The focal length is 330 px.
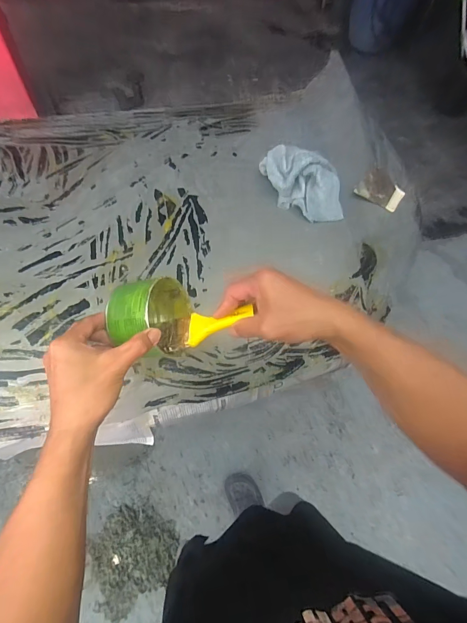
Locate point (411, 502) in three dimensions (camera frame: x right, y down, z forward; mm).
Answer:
(711, 761, 1316)

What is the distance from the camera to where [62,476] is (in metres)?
0.298

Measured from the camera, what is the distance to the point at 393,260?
701 millimetres

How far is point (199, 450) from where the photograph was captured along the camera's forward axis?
1338 mm

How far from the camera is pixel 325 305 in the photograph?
33.6 centimetres

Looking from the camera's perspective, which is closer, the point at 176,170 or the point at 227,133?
the point at 176,170

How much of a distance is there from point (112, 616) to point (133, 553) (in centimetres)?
17.9

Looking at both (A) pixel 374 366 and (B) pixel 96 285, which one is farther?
(B) pixel 96 285

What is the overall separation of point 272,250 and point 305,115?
1.768 feet

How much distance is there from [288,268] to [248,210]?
0.521ft

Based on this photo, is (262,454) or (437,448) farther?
(262,454)

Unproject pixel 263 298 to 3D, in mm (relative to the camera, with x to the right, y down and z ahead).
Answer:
(32, -14, 354)

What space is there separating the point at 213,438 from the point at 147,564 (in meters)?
0.461

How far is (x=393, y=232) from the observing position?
0.738 metres

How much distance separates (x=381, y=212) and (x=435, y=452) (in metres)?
0.577

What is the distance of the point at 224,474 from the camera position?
130.1cm

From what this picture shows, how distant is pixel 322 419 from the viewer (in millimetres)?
1436

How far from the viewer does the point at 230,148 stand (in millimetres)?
795

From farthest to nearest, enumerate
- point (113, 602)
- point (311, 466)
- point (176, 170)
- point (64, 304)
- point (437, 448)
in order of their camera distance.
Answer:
point (311, 466) → point (113, 602) → point (176, 170) → point (64, 304) → point (437, 448)

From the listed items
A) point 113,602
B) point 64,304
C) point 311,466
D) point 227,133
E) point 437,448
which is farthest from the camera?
point 311,466

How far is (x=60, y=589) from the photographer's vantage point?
28.1 cm

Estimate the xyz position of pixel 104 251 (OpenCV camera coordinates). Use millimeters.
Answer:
(-238, -111, 607)

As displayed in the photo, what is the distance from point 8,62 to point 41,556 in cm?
259.1
